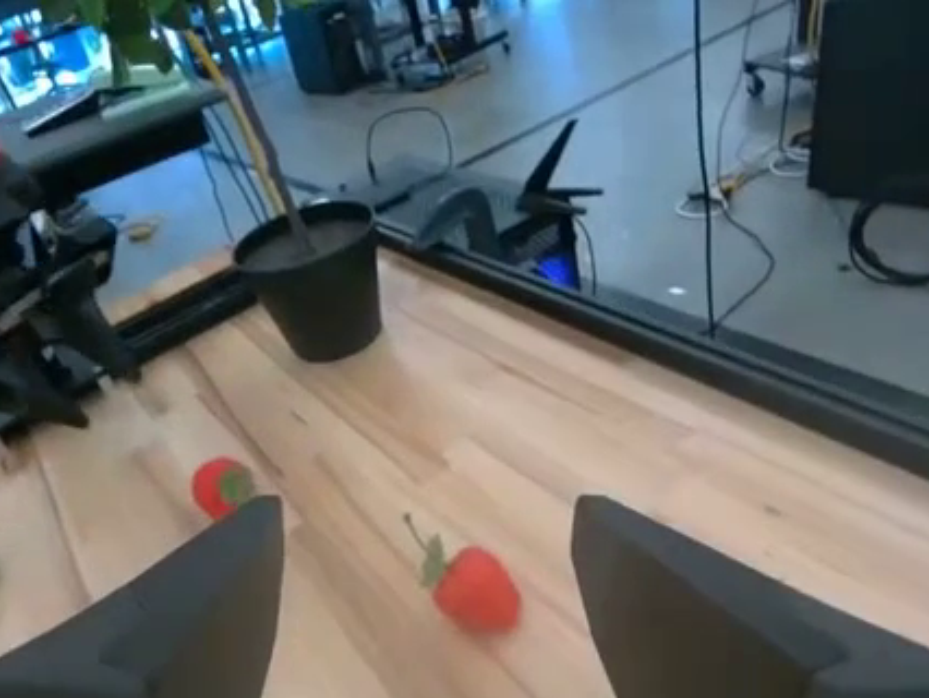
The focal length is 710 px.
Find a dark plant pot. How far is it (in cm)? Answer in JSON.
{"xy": [317, 286], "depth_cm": 53.4}
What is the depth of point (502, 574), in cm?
34.7
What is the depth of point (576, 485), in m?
0.41
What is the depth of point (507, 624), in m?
0.35
